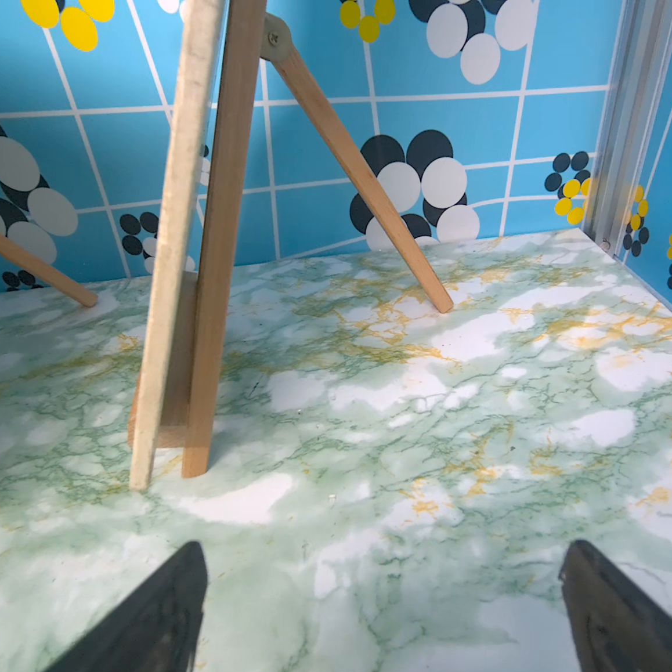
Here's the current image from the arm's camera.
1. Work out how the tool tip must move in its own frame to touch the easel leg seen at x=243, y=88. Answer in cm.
6 cm left / 10 cm up / 14 cm forward
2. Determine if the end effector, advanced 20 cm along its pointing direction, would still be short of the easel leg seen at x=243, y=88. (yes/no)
no
